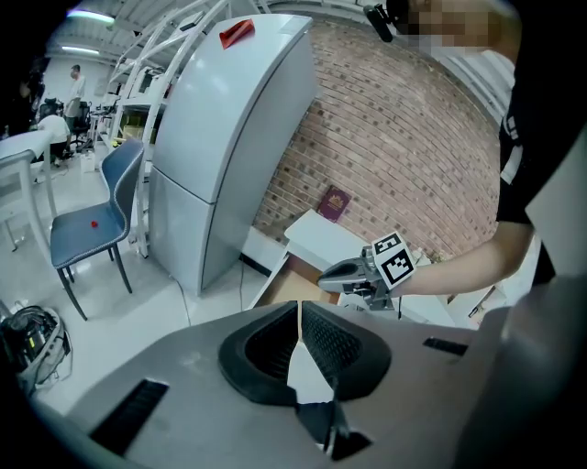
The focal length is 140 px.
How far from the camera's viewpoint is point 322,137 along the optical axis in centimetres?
81.5

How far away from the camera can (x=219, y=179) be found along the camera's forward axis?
1.505 ft

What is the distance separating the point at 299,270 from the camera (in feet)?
2.108

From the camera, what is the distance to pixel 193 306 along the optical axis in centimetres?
70.0

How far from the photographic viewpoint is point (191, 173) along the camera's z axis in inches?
17.63

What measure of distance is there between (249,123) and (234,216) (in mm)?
480

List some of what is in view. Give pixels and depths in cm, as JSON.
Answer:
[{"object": "tall grey cabinet", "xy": [229, 137], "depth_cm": 37.6}, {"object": "drawer", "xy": [292, 282], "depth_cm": 61.0}]

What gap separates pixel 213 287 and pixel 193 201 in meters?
0.663

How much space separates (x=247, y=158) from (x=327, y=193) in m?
0.550

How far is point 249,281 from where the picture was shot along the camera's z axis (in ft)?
3.530

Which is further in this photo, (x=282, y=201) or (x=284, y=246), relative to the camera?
(x=284, y=246)

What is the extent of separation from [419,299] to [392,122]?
1.113 meters

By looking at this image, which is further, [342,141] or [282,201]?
[282,201]

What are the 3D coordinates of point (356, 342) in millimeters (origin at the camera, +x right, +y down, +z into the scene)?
(27, 48, 50)

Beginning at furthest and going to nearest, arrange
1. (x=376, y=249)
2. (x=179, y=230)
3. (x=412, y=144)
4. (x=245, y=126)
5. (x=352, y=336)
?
(x=412, y=144), (x=179, y=230), (x=245, y=126), (x=376, y=249), (x=352, y=336)

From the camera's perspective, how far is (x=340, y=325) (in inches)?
2.48

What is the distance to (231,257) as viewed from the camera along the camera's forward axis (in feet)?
3.374

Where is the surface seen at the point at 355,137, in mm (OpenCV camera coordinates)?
(392, -643, 766)
